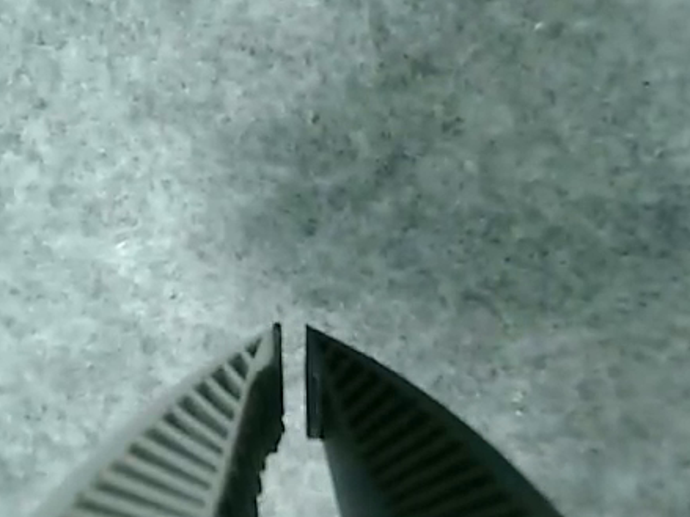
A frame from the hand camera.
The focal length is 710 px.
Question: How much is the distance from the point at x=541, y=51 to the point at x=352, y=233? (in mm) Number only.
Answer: 47

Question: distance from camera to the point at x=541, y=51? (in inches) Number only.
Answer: 4.9

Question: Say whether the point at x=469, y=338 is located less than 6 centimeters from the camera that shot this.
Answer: No.

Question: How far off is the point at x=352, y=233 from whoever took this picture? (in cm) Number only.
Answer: 13.4

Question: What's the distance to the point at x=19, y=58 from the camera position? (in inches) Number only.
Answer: 5.5

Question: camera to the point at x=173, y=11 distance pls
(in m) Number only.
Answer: 0.133

